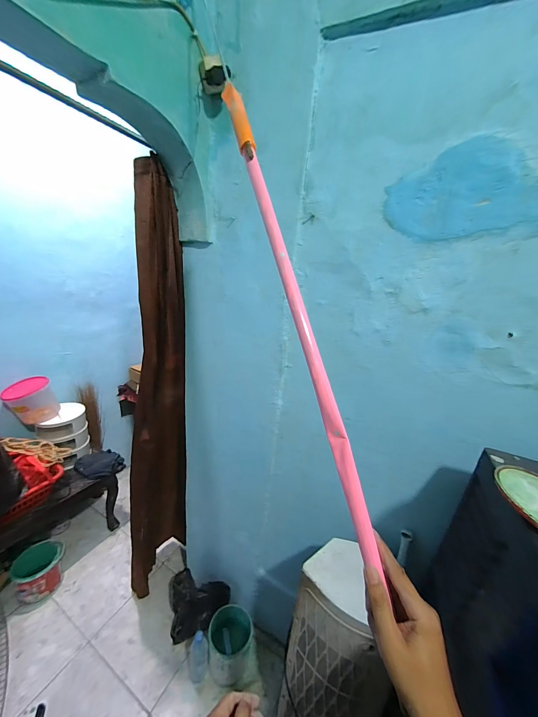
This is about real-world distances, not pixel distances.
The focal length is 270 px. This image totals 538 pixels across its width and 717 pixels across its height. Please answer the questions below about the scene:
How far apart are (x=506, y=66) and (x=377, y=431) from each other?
0.85 meters

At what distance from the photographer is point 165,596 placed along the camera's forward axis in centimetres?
134.4

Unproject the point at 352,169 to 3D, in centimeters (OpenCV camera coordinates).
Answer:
(20.9, -47.4, 67.0)

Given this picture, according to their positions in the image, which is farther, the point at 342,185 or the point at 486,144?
the point at 342,185

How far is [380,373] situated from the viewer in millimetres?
766

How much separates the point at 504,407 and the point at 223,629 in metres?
1.37

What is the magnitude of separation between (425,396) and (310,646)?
755mm

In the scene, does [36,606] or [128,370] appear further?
[128,370]

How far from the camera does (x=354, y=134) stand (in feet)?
2.14

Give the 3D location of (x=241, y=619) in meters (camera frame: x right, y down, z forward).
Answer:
(-0.118, 1.114, 1.139)

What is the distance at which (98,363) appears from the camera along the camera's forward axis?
1.82 metres

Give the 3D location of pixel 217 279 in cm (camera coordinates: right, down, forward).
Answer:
(-17.7, -27.5, 92.5)

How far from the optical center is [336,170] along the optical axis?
0.69 m

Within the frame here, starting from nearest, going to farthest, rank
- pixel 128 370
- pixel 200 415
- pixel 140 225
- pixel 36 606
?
pixel 140 225 < pixel 200 415 < pixel 36 606 < pixel 128 370

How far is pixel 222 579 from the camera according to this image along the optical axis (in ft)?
4.07

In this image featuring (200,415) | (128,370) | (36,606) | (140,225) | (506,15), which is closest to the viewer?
(506,15)

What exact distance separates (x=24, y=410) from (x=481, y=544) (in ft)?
6.31

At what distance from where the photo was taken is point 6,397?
135.0 cm

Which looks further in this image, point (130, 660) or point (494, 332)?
point (130, 660)

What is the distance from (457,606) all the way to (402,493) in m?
0.27

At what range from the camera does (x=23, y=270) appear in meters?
1.35

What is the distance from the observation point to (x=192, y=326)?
1.01 meters

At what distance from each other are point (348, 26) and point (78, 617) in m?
2.35
